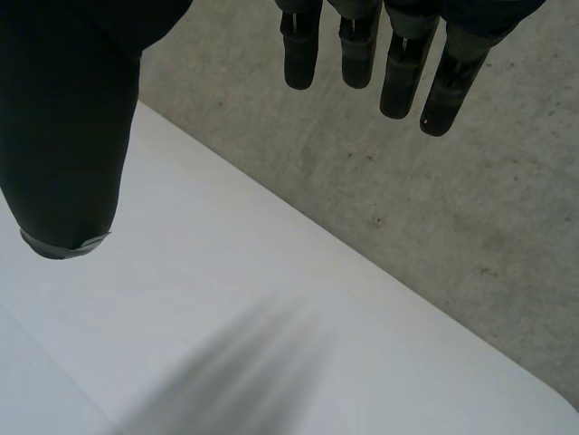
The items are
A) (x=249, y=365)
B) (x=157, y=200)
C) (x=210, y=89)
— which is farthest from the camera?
(x=210, y=89)

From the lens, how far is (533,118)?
21.85 inches

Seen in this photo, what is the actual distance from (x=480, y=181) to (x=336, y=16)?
1.291 feet

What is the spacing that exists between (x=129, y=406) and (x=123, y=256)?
0.163 m

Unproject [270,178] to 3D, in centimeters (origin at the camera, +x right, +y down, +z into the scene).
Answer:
(-3.3, -7.6, 76.3)

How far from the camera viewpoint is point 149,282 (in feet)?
1.151

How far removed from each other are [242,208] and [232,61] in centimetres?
34.9

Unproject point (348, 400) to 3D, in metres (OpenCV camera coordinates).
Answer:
(0.060, 0.179, 0.342)

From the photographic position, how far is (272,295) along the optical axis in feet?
1.415

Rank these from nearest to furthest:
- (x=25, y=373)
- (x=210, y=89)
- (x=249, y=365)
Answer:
(x=25, y=373), (x=249, y=365), (x=210, y=89)

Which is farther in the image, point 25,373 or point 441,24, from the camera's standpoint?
point 441,24

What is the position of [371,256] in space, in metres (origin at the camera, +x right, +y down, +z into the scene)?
(0.166, 0.083, 0.699)

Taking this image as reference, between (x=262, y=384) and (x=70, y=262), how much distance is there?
207 mm

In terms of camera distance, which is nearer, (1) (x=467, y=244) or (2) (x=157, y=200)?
(2) (x=157, y=200)

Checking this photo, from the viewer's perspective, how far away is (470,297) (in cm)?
63.6

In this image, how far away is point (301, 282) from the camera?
0.494 meters

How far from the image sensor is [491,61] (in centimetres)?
56.5

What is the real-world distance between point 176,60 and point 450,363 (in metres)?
0.807

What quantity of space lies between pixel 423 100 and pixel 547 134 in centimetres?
19.6

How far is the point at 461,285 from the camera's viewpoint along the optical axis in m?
0.639

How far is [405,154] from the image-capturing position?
25.29 inches

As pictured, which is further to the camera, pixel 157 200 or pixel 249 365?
pixel 157 200

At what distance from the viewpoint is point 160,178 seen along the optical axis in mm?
556
